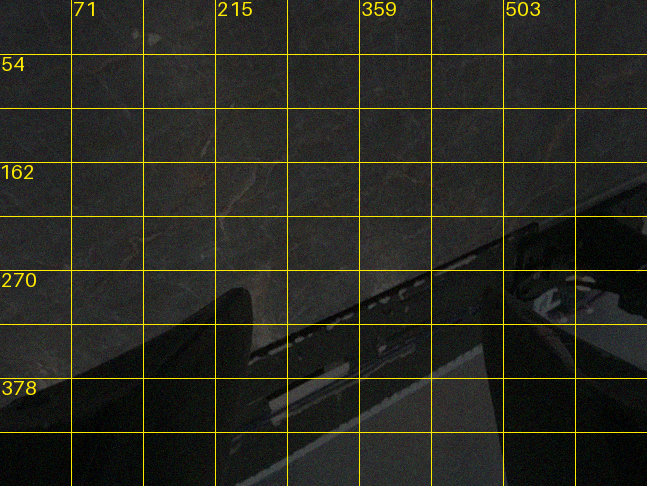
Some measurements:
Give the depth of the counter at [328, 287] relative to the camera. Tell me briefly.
Depth: 37.0 centimeters.
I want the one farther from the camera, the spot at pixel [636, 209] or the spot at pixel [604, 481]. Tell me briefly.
That's the spot at pixel [636, 209].
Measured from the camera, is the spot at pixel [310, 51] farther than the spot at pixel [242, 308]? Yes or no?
Yes
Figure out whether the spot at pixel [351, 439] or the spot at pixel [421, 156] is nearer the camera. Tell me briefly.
The spot at pixel [421, 156].
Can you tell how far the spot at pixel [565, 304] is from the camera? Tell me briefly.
The camera is 55.7 centimeters from the spot at pixel [565, 304].
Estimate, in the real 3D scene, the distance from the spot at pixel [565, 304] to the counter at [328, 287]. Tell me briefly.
Around 32.6 centimeters, point to point.
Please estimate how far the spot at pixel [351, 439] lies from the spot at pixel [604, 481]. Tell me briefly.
Looks like 42.4 centimeters.
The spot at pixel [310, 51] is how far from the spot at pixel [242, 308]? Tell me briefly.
Best guess: 18.6 centimeters.
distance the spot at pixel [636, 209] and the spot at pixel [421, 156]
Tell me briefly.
Around 32.4 centimeters, point to point.
